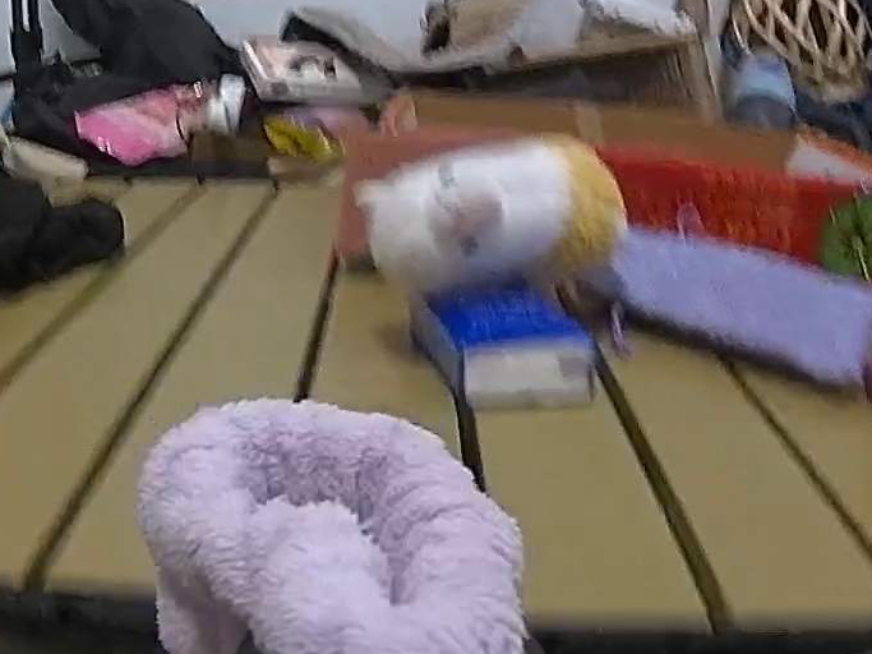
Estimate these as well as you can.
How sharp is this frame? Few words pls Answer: Blurry, looks like motion blur
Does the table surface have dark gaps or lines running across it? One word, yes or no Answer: Yes
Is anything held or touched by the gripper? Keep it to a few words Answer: Can't tell, no gripper jaws clearly visible
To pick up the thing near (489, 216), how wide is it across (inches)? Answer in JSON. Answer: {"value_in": 2.1}
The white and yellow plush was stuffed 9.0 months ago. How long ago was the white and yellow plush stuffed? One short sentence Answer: It was stuffed 9.0 months ago.
